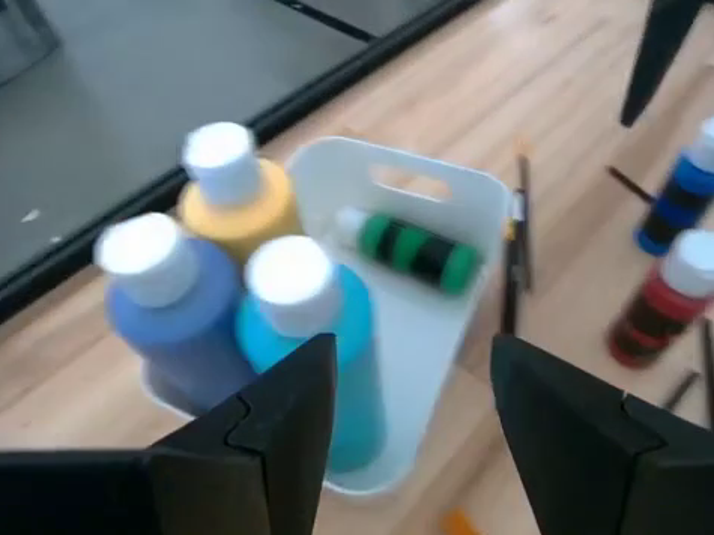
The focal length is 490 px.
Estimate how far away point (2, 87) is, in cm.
203.5
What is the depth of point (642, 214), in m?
0.372
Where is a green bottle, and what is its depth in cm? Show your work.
Position in the image: (417, 251)
Opposite edges: (338, 214), (474, 277)
Size in the image = √((474 − 338)² + (277 − 214)²) = 150 px
Physical size ≈ 10.4 cm
Depth = focal length × physical size ÷ size in the image = 490 × 10.4 ÷ 150 = 34.0 cm
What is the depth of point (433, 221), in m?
0.330
